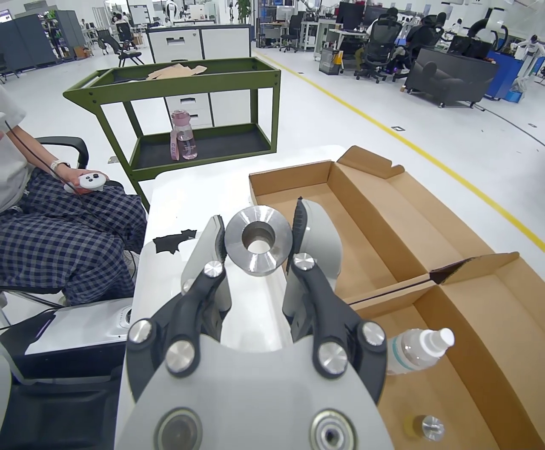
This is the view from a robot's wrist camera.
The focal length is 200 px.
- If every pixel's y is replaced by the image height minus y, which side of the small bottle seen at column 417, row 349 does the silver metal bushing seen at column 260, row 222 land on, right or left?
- Left
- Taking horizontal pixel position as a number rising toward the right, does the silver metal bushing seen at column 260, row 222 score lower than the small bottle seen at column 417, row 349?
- Yes
